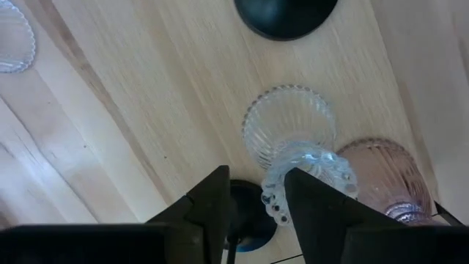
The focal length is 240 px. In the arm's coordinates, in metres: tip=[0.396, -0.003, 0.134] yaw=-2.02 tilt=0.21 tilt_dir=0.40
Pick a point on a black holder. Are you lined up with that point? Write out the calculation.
Black holder: at (282, 19)
Spot straight below the gripper: (266, 136)
Gap right in the image ~ 0.009 m
Gap up in the image ~ 0.080 m
Image right, in the arm's axes = (cos(yaw), sin(yaw)) = (cos(-2.02), sin(-2.02)) = (-0.434, -0.901)
Image up, in the arm's axes = (-sin(yaw), cos(yaw)) = (0.901, -0.434)
Move = gap right * image right + gap up * image up = 0.009 * (-0.434, -0.901) + 0.080 * (0.901, -0.434) = (0.068, -0.043) m
Target = tip + move = (0.396, -0.003) + (0.068, -0.043) = (0.464, -0.046) m
Length of the move = sqrt(0.068**2 + (-0.043)**2) = 0.080 m
Lined up (within 0.02 m)? 0.080 >= 0.02, so no
